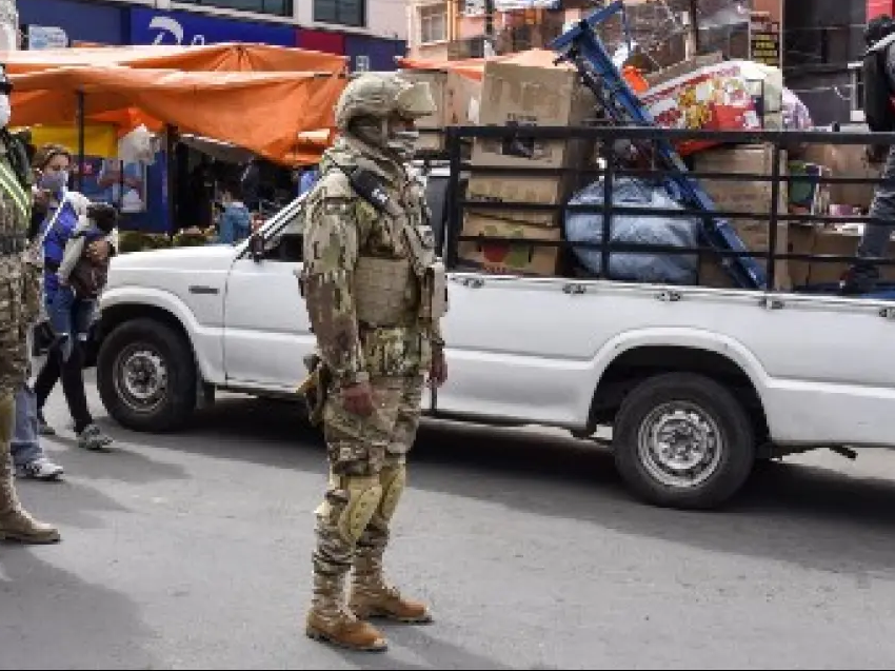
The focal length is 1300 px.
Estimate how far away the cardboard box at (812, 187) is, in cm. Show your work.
Opposite edges: (809, 161), (809, 214)
Real span ≈ 28.3 cm
Apparent span = 214 − 161 = 53 px
Distance = focal length × real span / apparent span = 1300 × 28.3 / 53 = 694.2 cm
